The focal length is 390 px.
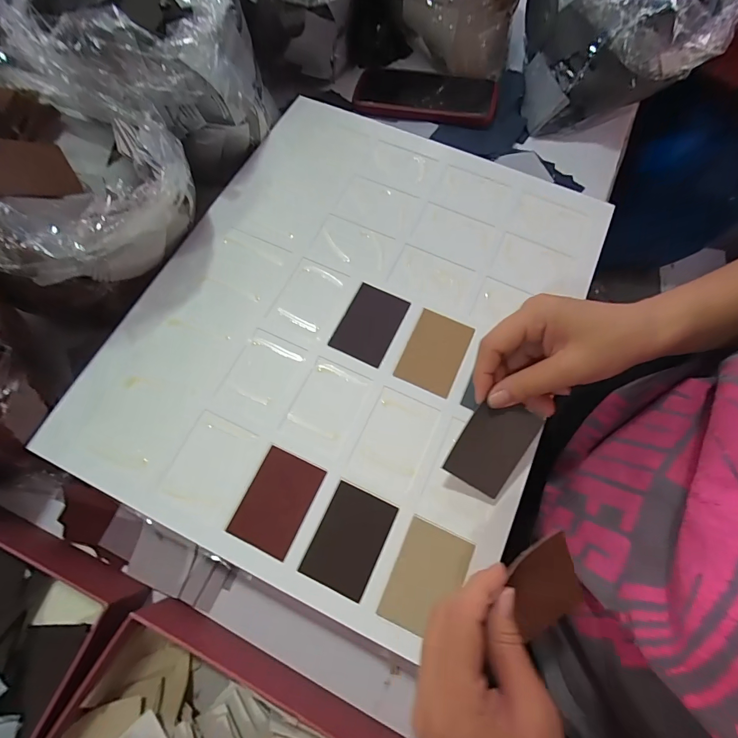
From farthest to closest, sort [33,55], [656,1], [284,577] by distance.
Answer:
[656,1] > [33,55] > [284,577]

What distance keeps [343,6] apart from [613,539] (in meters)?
0.587

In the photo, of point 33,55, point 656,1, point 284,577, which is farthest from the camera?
point 656,1

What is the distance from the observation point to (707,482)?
8.30 inches

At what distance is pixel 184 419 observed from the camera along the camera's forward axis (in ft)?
1.001

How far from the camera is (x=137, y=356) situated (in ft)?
1.050

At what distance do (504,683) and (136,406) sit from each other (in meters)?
0.306

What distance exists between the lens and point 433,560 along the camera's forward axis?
0.279 metres

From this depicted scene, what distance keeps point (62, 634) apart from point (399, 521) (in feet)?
0.879

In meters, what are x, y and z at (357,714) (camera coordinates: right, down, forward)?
(-0.008, 0.248, 0.278)

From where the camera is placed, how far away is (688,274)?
125.1 centimetres

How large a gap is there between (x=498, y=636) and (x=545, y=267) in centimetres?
29.3

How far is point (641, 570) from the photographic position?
0.236 metres

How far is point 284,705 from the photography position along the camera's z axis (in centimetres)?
24.0

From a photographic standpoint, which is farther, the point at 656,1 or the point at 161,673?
the point at 656,1

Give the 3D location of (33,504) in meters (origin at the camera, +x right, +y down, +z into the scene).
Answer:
(-0.282, 0.114, 0.326)

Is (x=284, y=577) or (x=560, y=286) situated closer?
(x=284, y=577)

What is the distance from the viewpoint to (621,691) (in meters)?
0.260

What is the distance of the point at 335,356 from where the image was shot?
326 millimetres

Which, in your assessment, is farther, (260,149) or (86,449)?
(260,149)

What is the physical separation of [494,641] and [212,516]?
0.652 ft

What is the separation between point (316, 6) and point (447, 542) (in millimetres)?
545

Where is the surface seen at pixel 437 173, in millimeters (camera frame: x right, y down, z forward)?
(69, -199, 393)
